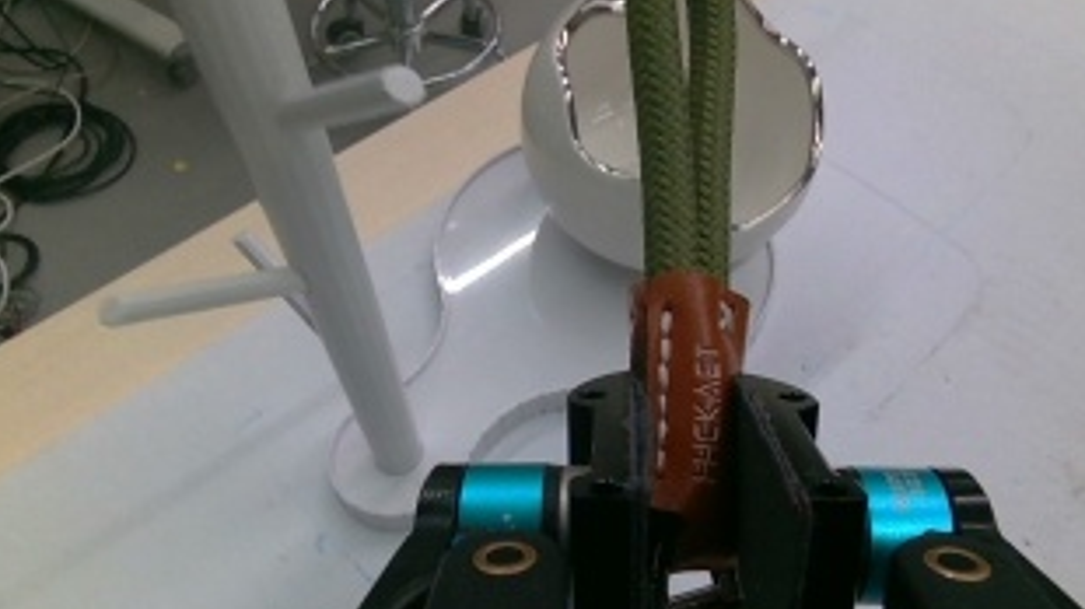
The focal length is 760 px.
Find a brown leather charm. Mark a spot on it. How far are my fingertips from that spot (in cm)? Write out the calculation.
Where the fingertips would meet: at (677, 452), depth ≈ 11.4 cm
Brown leather charm: at (687, 306), depth ≈ 10.2 cm
Forward = object depth - fingertip depth = 10.2 - 11.4 = -1.2 cm
Right of the fingertips ≈ 0.0 cm
Down from the fingertips ≈ -2.0 cm
Straight-line distance = √(forward² + right² + down²) = √((-1.2)² + 0.0² + (-2.0)²) = 2.3 cm
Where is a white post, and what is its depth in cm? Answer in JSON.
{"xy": [250, 103], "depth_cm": 15.2}
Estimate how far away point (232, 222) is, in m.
0.416
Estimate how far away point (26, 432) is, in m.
0.343
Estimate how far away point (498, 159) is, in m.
0.404
